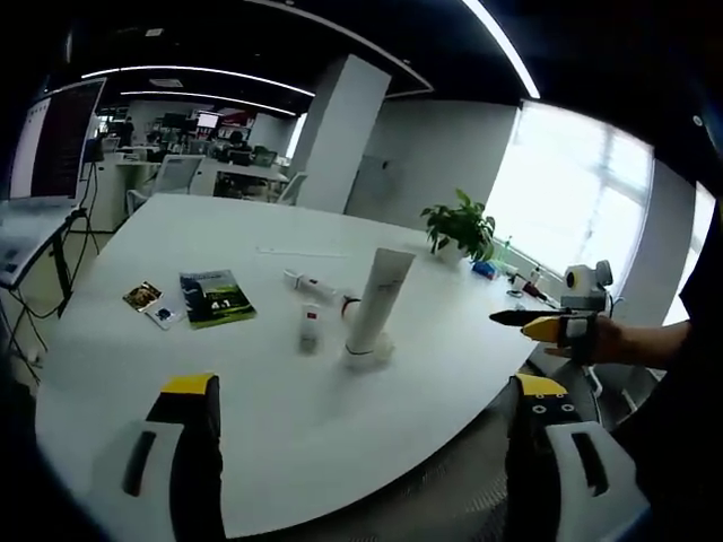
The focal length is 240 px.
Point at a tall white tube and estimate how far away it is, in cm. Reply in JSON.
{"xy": [390, 268], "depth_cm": 28.4}
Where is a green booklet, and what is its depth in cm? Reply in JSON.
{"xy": [217, 302], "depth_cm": 35.4}
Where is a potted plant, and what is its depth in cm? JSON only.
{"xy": [460, 232], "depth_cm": 103.7}
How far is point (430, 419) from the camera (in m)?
0.286
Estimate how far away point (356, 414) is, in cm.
26.5
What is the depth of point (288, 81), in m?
3.748
